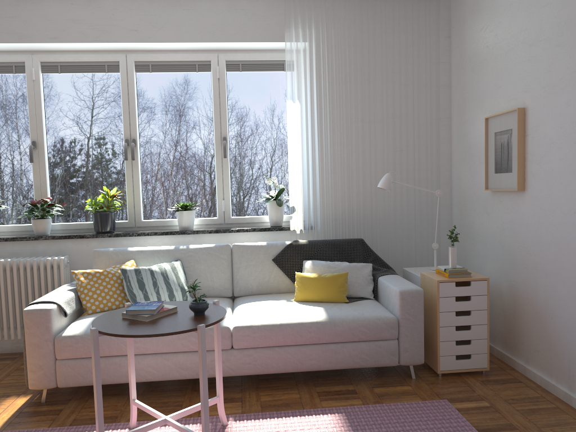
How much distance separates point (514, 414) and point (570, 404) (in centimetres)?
36

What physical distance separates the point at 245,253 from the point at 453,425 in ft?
6.22

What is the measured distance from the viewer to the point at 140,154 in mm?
4276

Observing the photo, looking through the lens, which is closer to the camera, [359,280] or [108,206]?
[359,280]

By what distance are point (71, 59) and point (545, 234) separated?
12.5 ft

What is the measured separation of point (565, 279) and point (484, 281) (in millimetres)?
502

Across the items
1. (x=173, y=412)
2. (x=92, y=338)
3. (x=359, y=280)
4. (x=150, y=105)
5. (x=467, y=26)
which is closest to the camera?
(x=92, y=338)

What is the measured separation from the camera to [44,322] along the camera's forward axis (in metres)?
2.94

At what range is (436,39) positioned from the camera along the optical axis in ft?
13.4

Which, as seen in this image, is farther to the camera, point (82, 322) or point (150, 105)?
point (150, 105)

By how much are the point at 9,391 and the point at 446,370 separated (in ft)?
9.28

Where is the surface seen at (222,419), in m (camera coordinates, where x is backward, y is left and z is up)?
(-2.64, 0.35, -1.03)

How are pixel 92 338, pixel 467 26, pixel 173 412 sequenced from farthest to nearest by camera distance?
pixel 467 26 > pixel 173 412 > pixel 92 338

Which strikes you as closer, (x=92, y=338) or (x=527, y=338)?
(x=92, y=338)

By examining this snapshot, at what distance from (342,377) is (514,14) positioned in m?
2.62

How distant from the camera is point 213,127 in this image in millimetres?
4317

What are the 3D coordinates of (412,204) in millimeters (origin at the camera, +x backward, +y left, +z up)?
(-4189, -1042, 170)

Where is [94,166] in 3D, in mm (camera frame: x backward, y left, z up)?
(-4246, 1650, 498)

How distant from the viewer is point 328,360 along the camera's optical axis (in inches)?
123

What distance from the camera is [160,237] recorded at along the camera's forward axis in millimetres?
4090

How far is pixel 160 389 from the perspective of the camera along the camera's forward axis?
3187 mm

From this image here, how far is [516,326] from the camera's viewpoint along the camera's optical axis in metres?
3.35

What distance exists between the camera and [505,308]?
11.4ft
